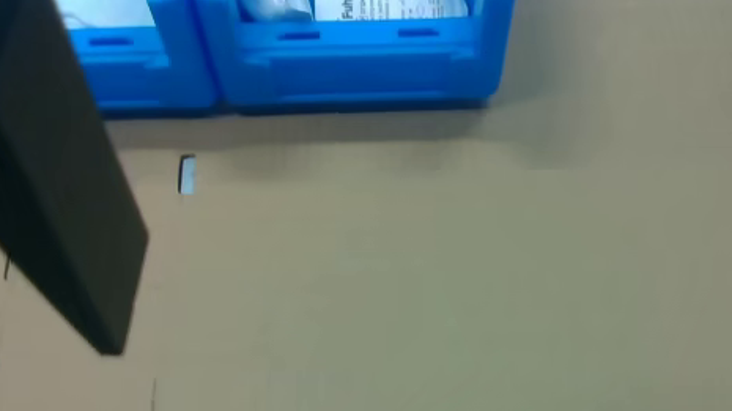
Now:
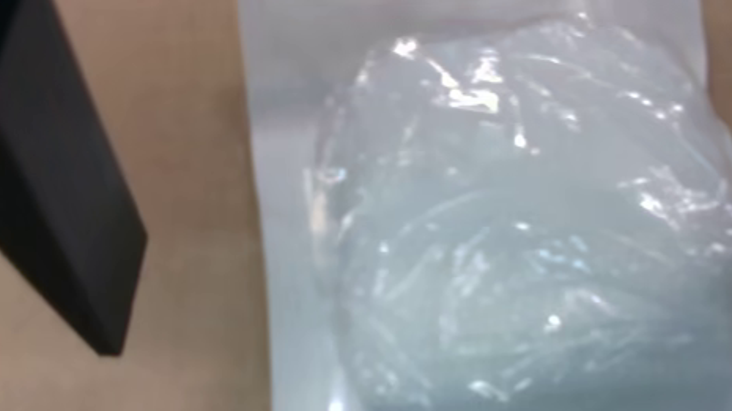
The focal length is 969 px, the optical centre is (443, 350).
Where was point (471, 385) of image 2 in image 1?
out of view
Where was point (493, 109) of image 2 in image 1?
out of view
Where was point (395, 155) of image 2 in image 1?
out of view
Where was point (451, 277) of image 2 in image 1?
out of view
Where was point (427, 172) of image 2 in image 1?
out of view
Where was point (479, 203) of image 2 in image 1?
out of view
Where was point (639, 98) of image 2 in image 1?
out of view
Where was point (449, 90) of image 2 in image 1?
out of view
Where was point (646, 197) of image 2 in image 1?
out of view
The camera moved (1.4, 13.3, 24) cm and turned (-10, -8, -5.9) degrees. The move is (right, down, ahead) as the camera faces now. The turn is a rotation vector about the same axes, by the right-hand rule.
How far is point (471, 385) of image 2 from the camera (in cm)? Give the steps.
In image 1: out of view, so can't triangulate
Depth by eye ≈ 11.1 cm
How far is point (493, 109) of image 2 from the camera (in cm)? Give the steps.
In image 1: out of view, so can't triangulate
Depth by eye ≈ 11.8 cm
